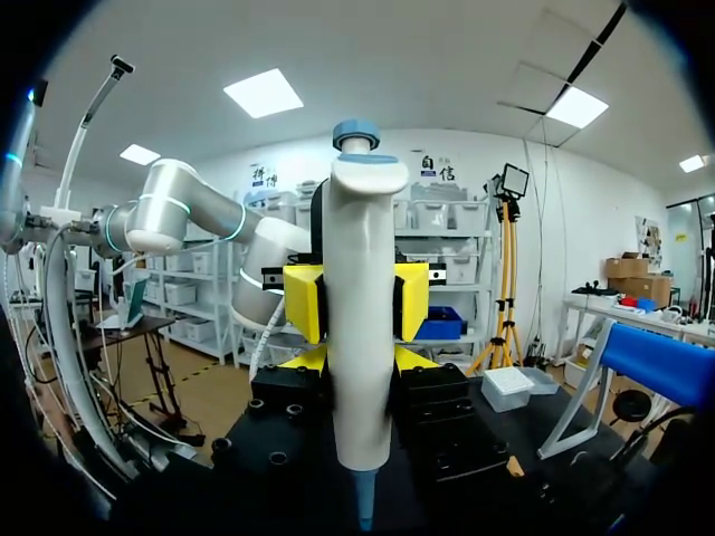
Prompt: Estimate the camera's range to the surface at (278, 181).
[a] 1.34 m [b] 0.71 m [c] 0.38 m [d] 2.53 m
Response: d

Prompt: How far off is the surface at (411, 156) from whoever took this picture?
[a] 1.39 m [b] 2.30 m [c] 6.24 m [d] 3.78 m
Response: b

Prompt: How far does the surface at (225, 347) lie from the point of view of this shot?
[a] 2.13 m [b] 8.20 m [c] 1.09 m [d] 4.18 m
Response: a

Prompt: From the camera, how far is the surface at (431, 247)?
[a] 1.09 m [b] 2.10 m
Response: b

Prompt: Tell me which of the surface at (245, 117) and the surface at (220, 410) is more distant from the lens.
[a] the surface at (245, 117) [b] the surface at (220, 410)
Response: a

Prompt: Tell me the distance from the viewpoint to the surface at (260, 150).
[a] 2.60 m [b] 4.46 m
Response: a

